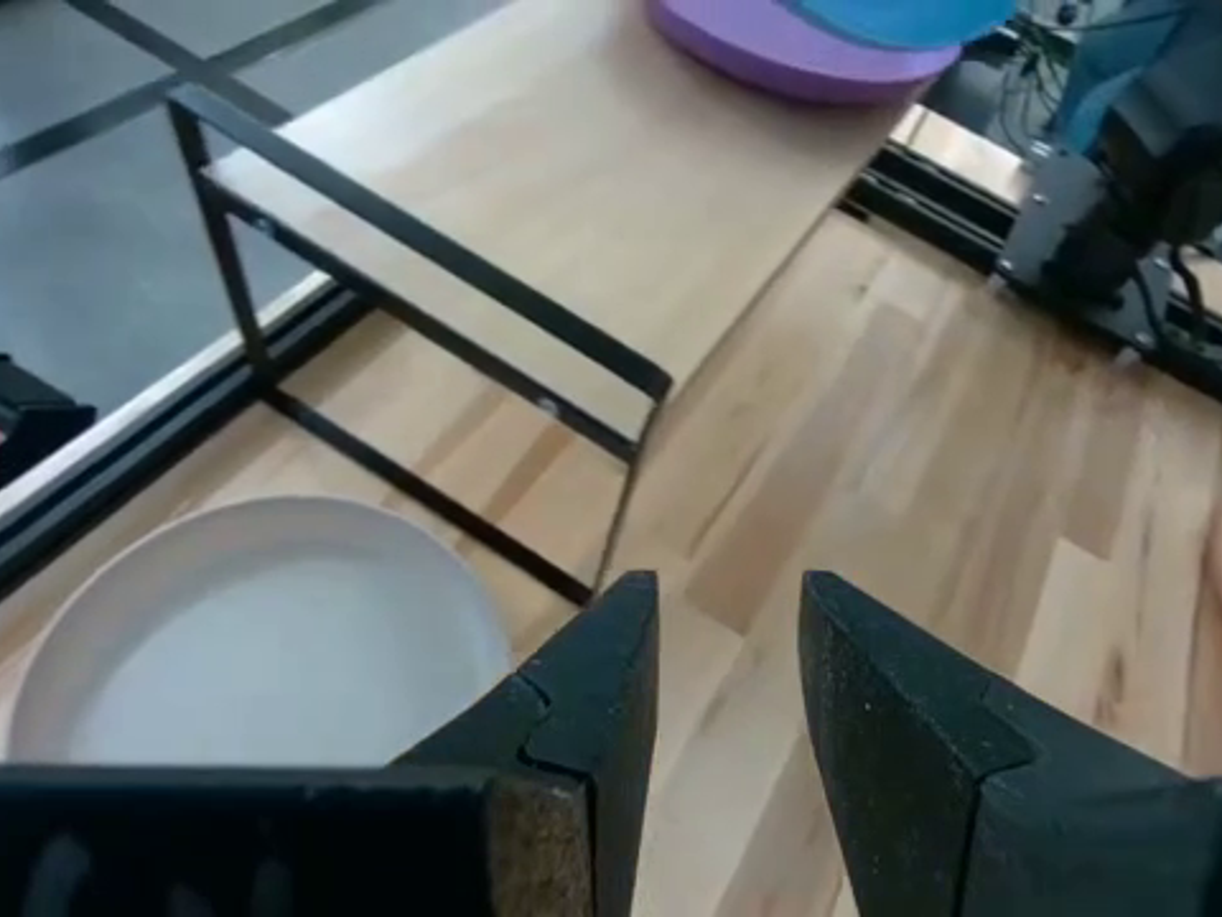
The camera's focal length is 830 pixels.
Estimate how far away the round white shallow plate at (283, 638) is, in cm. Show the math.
Physical size ≈ 17.7 cm
Opposite edges: (52, 631), (502, 631)
Apparent size = 502 − 52 = 450 px
Depth = focal length × physical size / apparent size = 830 × 17.7 / 450 = 32.6 cm
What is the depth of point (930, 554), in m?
0.47
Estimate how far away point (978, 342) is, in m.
0.58
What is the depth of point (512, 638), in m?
0.39
